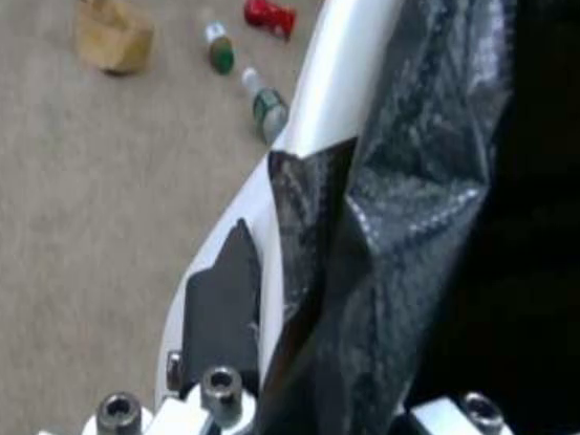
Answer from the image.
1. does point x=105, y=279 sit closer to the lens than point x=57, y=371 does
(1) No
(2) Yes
1
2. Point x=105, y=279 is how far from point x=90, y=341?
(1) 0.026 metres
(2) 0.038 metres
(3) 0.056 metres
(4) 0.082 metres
4
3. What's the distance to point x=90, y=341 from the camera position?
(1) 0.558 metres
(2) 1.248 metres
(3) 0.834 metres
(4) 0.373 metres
1
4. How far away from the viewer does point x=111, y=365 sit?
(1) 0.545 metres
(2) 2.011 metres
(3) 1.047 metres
1
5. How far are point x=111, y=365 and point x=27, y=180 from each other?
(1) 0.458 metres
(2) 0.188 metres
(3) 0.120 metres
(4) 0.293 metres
4
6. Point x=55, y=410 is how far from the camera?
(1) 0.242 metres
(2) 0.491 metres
2
